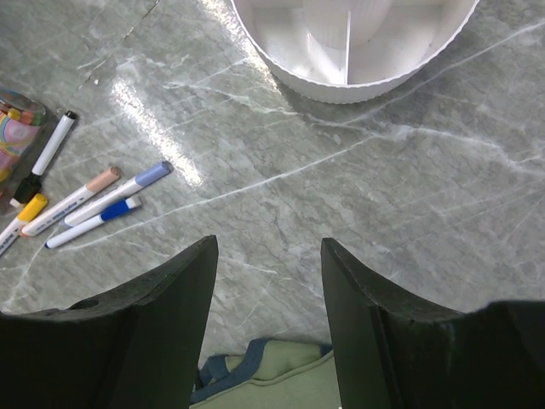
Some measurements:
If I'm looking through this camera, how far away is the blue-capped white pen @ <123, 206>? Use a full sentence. Looking through the camera, the blue-capped white pen @ <123, 206> is about 31.3 cm away.
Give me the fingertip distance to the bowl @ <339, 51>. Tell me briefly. Distance from the fingertips to the bowl @ <339, 51>: 18.9 cm.
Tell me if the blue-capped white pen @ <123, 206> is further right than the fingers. nope
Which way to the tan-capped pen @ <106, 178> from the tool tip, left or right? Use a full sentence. Relative to the end effector, the tan-capped pen @ <106, 178> falls on the left.
